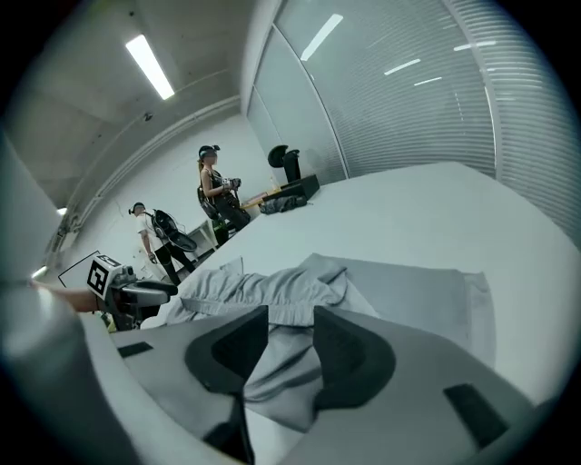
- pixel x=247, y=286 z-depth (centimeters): 22.4
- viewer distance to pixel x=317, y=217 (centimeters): 40.2
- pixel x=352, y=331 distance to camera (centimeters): 6.4
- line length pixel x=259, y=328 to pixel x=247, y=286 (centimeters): 14.7
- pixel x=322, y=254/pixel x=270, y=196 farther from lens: pixel x=270, y=196
